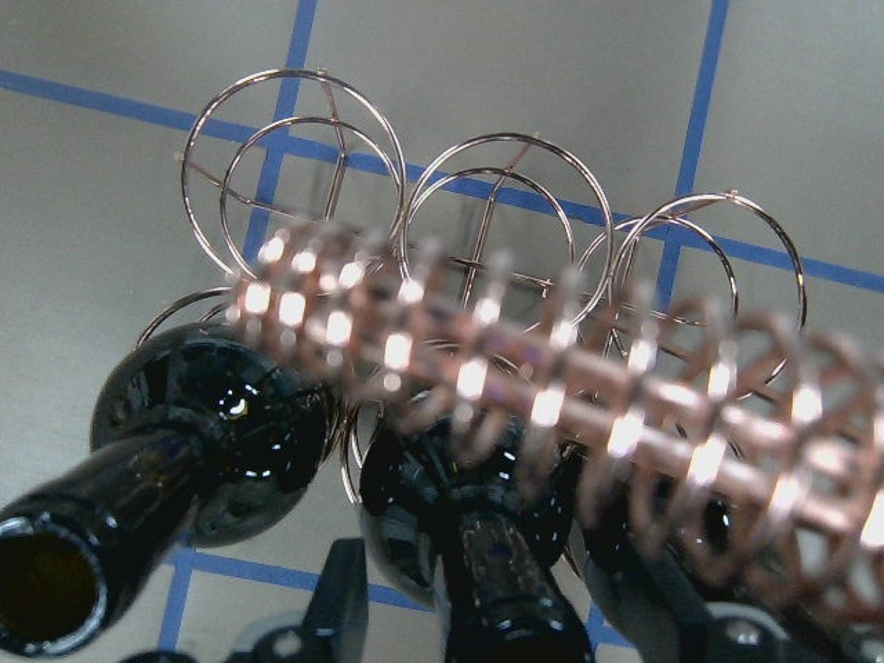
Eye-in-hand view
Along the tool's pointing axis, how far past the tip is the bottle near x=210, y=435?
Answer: 8 mm.
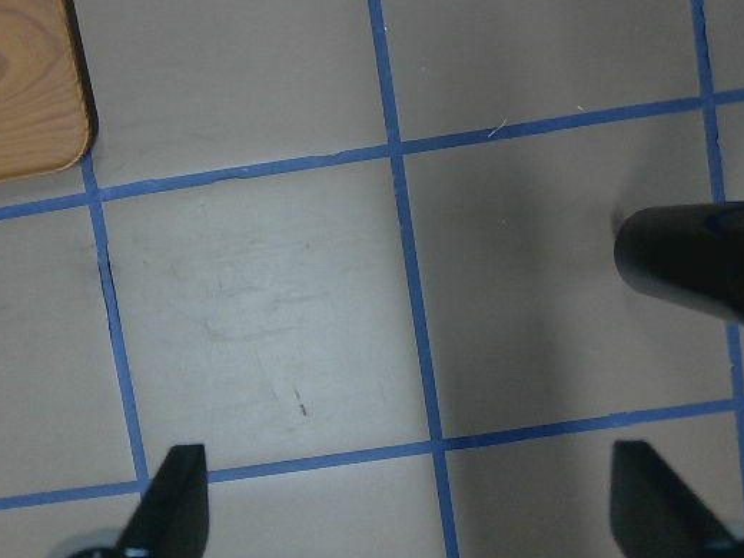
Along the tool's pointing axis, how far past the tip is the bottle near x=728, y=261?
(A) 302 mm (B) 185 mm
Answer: B
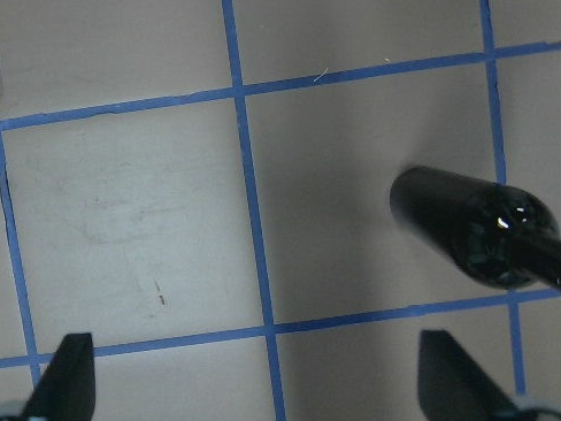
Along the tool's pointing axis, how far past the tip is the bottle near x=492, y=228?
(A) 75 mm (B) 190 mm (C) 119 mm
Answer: B
